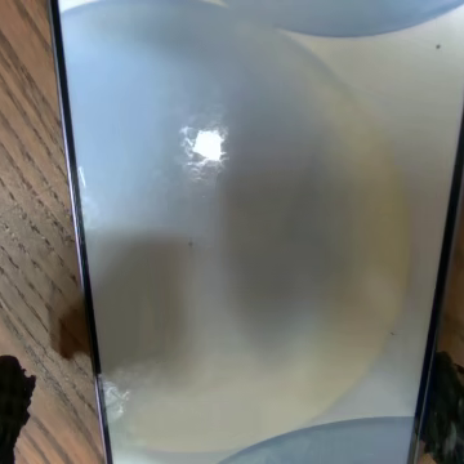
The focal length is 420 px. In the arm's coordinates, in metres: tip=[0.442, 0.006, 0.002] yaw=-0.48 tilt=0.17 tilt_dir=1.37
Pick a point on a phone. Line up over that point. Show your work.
Phone: pixel (268, 115)
Spot straight below the gripper: (226, 380)
Gap right in the image ≈ 0.007 m
Gap up in the image ≈ 0.058 m
Image right, in the arm's axes = (cos(yaw), sin(yaw)) = (cos(-0.48), sin(-0.48)) = (0.887, -0.462)
Image up, in the arm's axes = (-sin(yaw), cos(yaw)) = (0.462, 0.887)
Move = gap right × image right + gap up × image up = 0.007 × (0.887, -0.462) + 0.058 × (0.462, 0.887) = (0.033, 0.048) m
Target = tip + move = (0.442, 0.006) + (0.033, 0.048) = (0.475, 0.054) m
Distance to move = √(0.033² + 0.048²) = 0.058 m
Lined up already (within 0.02 m)? 0.058 ≥ 0.02, so no
